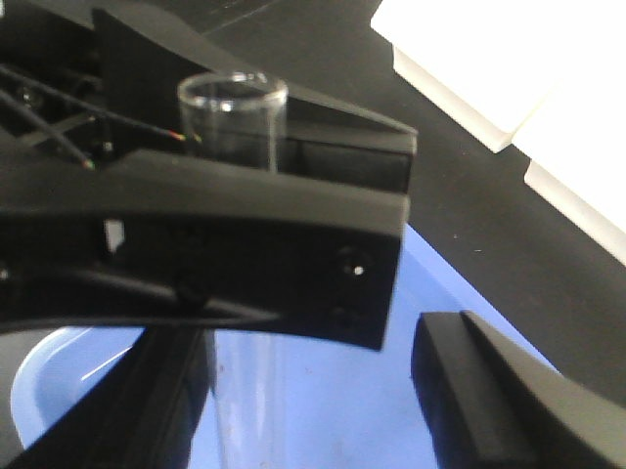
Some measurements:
- From this vantage point, how far off is the surface at (226, 323)?
A: 5.3 centimetres
B: 7.9 centimetres
C: 3.6 centimetres
- B
- distance from camera to the surface at (46, 380)?
A: 29.5 centimetres
B: 52.4 centimetres
- A
- How far back from the lens is the surface at (199, 253)?
A: 29.8 centimetres
B: 7.3 centimetres
C: 14.8 centimetres
D: 3.6 centimetres
- B
